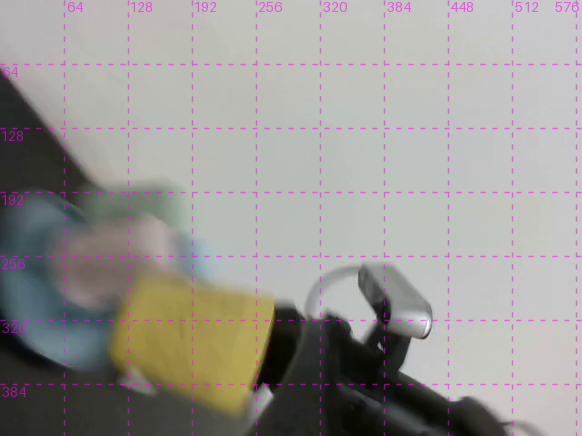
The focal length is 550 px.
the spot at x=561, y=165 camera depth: 74.4 cm.
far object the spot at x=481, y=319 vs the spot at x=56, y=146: The spot at x=481, y=319.
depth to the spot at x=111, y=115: 68.9 cm.
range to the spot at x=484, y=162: 73.5 cm.
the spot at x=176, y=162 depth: 72.8 cm.
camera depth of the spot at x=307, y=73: 65.5 cm.
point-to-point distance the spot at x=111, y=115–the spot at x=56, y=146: 8.7 cm.
